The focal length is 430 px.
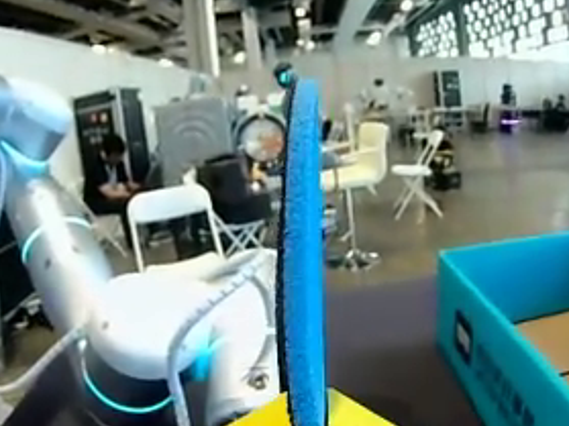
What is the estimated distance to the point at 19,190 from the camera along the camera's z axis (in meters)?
0.491

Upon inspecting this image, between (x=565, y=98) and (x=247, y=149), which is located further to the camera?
(x=565, y=98)

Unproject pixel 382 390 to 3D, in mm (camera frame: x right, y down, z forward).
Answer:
(121, 222, 495)

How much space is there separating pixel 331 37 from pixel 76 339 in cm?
738.3

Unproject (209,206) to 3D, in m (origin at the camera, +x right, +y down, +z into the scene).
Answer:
(-0.395, -0.034, 2.228)

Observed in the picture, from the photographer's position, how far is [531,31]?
6.139 m

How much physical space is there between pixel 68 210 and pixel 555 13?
25.544 ft

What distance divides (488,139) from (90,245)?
22.828ft

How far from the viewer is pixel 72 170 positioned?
4.469 metres

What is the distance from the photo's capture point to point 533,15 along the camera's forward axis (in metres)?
6.001

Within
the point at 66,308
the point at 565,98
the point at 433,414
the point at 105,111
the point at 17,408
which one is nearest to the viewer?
the point at 66,308

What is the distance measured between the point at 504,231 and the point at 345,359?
3095 mm

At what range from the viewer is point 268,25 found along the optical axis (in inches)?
276.63

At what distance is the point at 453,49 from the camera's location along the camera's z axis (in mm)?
6901

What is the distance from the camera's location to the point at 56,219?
46.7 centimetres

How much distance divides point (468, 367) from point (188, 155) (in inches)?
112.28

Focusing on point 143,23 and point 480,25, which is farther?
point 143,23

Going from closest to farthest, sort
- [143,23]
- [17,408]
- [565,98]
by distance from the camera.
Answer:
[17,408], [565,98], [143,23]

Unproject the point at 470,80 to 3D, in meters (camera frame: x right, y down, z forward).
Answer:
(3.098, -2.285, 6.560)

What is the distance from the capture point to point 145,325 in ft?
1.067

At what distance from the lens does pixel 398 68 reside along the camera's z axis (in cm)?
660.6

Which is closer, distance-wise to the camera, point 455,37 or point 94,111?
point 94,111

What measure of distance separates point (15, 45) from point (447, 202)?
15.707ft
